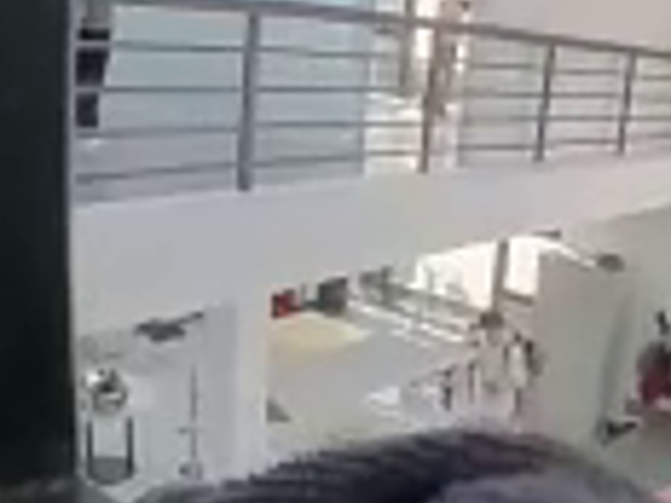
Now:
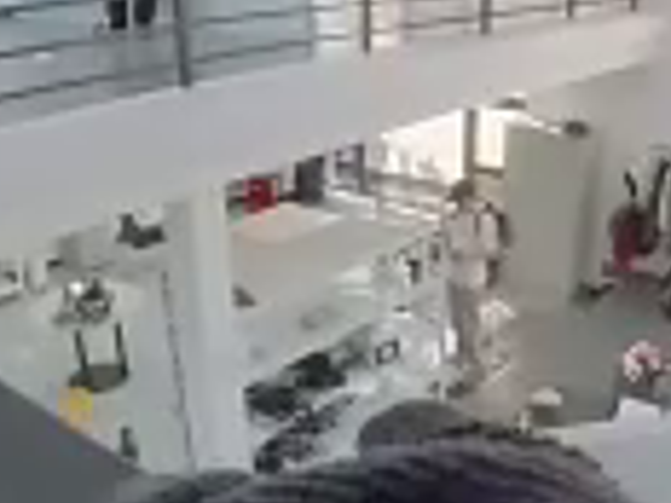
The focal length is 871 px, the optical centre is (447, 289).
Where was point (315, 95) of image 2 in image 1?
[362, 209]
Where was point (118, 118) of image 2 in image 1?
[171, 212]
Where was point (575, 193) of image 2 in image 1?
[606, 328]
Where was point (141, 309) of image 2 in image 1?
[157, 405]
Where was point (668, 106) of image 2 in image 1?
out of view
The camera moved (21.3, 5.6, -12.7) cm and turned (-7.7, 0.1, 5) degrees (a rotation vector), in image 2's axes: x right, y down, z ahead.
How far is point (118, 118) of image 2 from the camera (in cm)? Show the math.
Match in image 1: (171, 212)
Lens distortion: too large to triangulate
Depth by eye ≈ 334.4 cm
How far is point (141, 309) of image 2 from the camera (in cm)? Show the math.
Match in image 1: (157, 405)
Lens distortion: too large to triangulate
Depth by eye ≈ 672.3 cm
